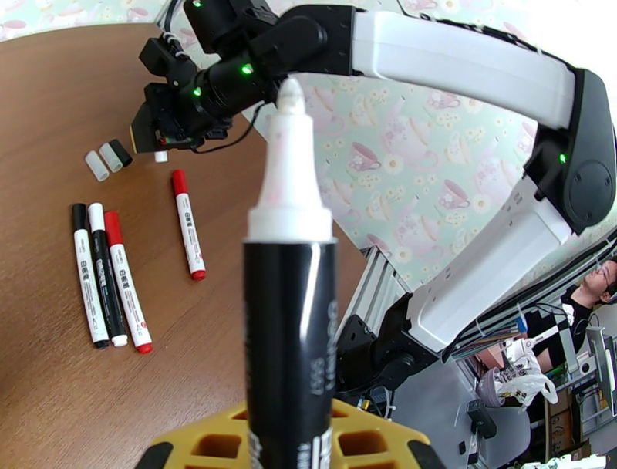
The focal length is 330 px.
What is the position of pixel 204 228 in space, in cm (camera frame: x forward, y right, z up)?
(38.6, -10.7, 2.0)

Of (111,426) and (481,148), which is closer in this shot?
(111,426)

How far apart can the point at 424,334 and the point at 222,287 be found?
0.749 ft

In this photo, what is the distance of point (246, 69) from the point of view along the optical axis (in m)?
0.238

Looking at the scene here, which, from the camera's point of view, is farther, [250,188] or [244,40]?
[250,188]

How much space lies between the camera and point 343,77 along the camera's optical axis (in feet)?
1.775

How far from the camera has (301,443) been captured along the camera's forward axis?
1.86 inches

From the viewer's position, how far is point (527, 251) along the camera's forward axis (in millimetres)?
229

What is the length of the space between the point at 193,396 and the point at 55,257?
0.187 metres

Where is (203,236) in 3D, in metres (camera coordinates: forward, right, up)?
(0.379, -0.107, 0.011)

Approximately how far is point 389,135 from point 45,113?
1.846 ft

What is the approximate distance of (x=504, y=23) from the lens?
1.190ft

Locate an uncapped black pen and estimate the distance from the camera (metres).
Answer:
(290, 324), 0.047 metres

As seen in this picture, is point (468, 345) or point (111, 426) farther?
point (468, 345)

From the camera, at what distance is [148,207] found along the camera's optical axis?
1.127 ft

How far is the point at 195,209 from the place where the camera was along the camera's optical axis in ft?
1.282

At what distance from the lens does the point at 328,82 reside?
55.7 cm

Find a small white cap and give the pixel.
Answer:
[160, 156]

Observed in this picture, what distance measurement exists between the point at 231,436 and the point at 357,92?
59.6cm
